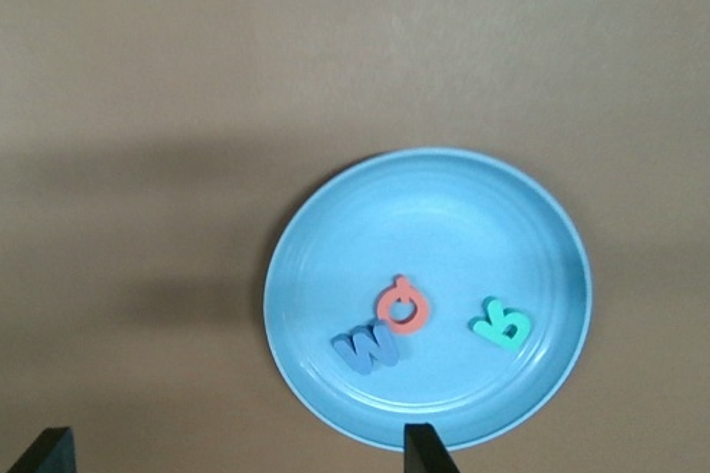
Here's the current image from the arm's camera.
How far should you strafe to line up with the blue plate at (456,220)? 123 millimetres to the right
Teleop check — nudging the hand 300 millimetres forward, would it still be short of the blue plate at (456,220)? No
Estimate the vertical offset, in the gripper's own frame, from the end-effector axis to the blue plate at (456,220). 44 millimetres up
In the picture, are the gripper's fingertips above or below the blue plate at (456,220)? Below
